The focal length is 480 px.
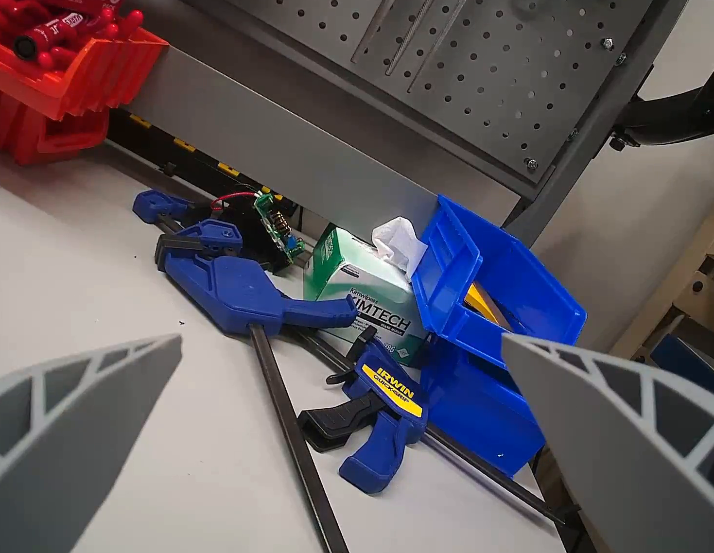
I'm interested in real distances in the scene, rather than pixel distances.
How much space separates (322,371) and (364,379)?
0.128 ft

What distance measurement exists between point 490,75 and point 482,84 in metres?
0.012

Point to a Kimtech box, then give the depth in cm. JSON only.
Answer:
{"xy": [361, 302], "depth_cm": 45.1}

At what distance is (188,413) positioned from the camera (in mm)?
288

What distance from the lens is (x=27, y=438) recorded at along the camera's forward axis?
64mm

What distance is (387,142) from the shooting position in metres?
0.547

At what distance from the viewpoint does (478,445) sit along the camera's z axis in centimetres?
39.8

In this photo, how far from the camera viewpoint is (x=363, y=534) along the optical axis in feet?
0.927

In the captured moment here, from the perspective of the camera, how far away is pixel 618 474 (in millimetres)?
73

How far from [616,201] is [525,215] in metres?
0.218

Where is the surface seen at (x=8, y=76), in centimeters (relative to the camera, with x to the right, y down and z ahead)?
(-25.7, -14.2, 29.8)

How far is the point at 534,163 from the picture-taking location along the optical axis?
20.19 inches

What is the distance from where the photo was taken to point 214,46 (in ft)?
1.636

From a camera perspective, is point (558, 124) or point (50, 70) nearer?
point (50, 70)

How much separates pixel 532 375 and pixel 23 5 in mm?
405

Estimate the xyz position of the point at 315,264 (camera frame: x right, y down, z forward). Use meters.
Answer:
(-0.044, -0.011, 0.506)

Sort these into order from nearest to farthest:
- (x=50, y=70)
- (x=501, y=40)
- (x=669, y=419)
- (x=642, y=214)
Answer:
1. (x=669, y=419)
2. (x=50, y=70)
3. (x=501, y=40)
4. (x=642, y=214)

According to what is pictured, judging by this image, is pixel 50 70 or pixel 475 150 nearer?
pixel 50 70
